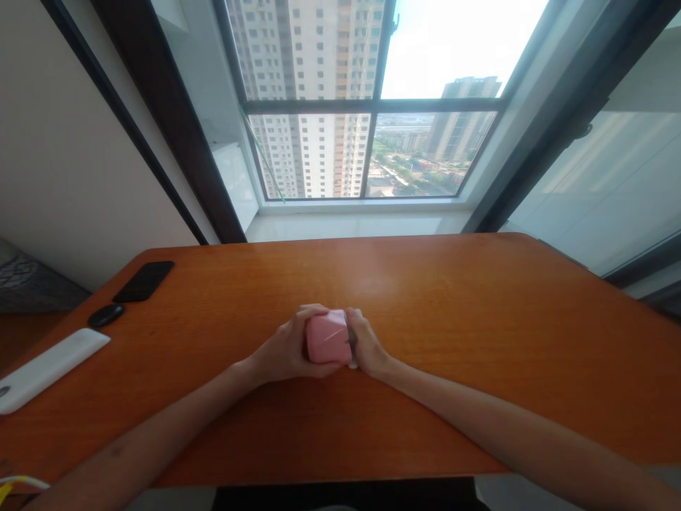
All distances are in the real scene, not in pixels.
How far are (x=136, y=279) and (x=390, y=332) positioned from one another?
2.125 ft

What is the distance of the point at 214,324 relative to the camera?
0.430 metres

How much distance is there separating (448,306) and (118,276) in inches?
32.27

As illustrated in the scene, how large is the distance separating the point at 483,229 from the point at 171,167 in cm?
102.5

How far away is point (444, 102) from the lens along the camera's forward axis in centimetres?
190.4

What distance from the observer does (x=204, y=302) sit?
0.479 meters

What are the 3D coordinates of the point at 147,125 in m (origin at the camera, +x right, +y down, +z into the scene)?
(-0.410, -0.367, 0.428)

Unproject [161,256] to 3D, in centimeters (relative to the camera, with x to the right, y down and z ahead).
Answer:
(-54.3, 0.4, 62.0)

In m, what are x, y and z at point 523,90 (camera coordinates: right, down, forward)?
(1.187, -1.424, 1.501)

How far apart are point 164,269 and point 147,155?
1.225 ft

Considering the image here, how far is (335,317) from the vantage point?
33.3 cm

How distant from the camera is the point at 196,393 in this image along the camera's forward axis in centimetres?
29.5

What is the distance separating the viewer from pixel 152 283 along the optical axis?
0.528 m

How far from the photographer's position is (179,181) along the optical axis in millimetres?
536

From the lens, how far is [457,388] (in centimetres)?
29.8

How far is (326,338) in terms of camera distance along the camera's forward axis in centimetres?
30.7

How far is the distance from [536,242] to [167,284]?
1.038m
